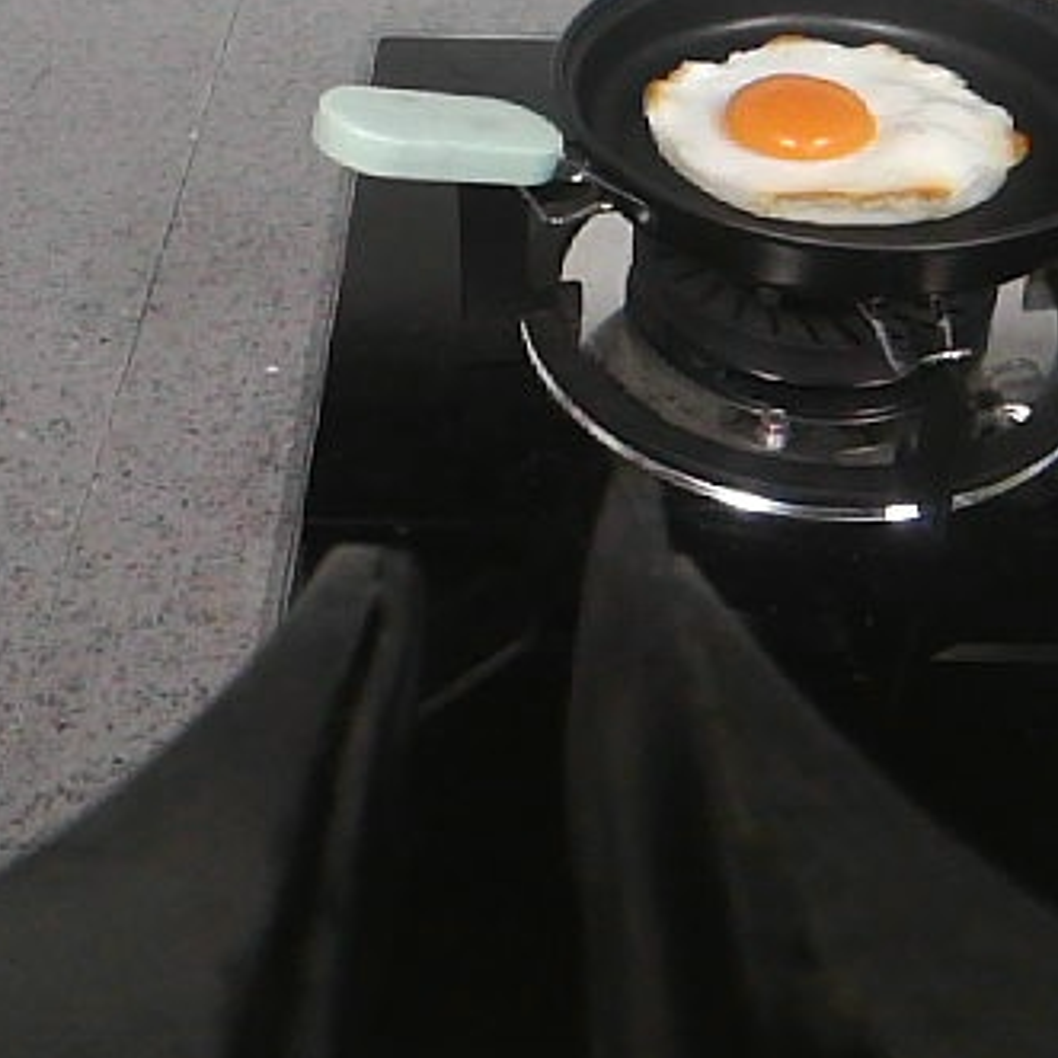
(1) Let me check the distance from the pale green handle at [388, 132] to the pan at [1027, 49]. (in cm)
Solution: 21.0 cm
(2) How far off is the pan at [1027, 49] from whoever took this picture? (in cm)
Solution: The camera is 46.5 cm from the pan at [1027, 49].
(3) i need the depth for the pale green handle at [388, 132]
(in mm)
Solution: Close to 361 mm.
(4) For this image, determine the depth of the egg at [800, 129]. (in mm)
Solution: 435 mm.
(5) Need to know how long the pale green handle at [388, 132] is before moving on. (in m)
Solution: I'd put the pale green handle at [388, 132] at 0.061 m.
